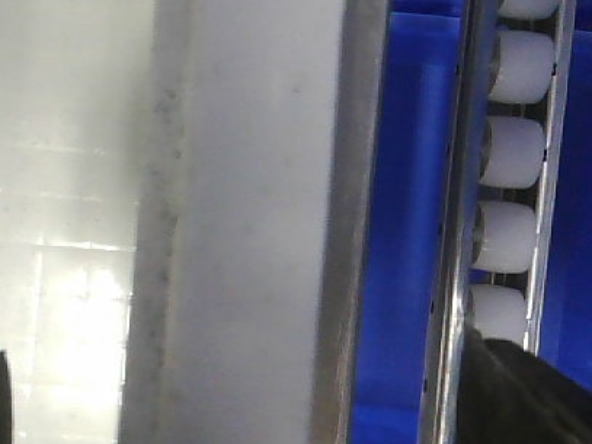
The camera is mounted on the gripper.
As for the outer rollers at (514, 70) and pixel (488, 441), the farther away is the outer rollers at (514, 70).
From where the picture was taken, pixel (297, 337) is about 8.7 centimetres away.
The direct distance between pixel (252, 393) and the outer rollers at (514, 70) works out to 26.1 centimetres.
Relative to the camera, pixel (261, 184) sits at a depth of 8.6 centimetres.
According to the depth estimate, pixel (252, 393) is 8.6 centimetres from the camera.
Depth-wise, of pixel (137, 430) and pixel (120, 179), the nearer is pixel (137, 430).
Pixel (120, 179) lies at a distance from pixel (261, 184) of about 20.9 centimetres.
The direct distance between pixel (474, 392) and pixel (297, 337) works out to 5.1 centimetres.
